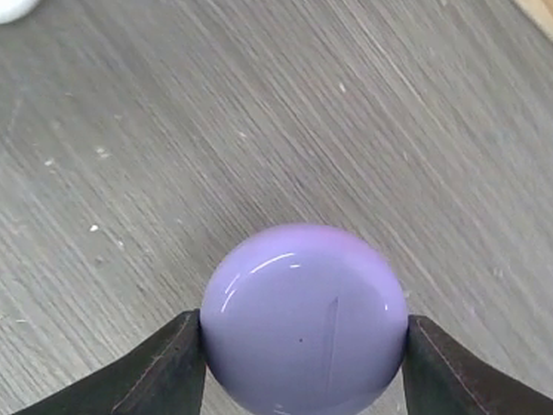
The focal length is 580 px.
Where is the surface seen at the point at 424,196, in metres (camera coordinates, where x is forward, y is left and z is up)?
(0.278, -0.071, 0.005)

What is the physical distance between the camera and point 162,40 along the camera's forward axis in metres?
0.28

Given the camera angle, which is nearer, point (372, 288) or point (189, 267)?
point (372, 288)

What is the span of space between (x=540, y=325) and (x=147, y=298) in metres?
0.19

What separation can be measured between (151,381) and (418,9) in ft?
0.81

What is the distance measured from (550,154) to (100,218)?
0.719 feet

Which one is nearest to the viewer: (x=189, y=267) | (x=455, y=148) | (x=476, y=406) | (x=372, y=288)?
(x=476, y=406)

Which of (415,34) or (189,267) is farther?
(415,34)

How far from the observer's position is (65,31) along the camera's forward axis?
271 millimetres

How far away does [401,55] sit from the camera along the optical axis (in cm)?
28.6

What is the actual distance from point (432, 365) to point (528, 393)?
0.02 meters

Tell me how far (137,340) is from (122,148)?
3.34 inches

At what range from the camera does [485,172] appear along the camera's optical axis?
0.927 ft

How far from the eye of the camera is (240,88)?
0.28 meters

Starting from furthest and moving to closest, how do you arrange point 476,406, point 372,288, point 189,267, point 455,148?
point 455,148
point 189,267
point 372,288
point 476,406

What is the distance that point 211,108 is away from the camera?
0.895 feet

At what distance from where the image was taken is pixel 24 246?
0.839 ft

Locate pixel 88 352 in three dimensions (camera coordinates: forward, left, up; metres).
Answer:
(0.252, 0.081, -0.063)

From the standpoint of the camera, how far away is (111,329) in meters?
0.25

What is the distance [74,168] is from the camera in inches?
10.34

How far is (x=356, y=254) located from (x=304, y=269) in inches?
0.48

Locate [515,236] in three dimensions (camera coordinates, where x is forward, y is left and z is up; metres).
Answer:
(0.280, -0.118, -0.014)

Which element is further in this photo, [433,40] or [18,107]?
[433,40]
